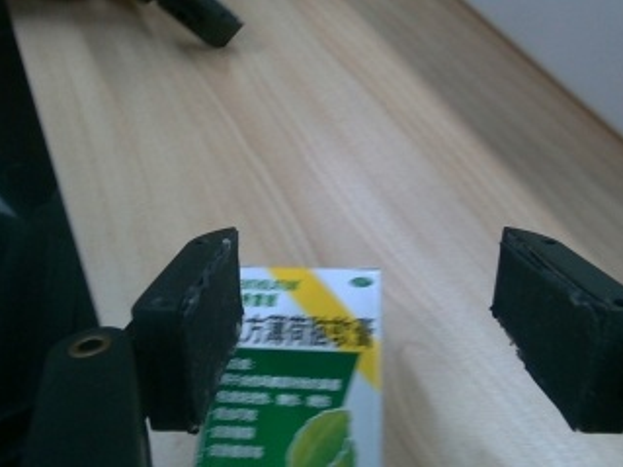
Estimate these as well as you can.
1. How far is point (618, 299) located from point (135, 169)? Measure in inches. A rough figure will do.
Looks like 8 inches.
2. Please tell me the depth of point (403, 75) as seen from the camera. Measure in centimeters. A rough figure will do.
Close to 22 centimeters.
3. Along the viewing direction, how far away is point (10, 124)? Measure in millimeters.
Looks like 367 millimeters.
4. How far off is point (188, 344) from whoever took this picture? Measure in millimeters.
I'd estimate 71 millimeters.
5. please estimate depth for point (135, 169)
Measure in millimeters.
212 millimeters.
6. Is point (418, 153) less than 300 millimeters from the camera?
yes
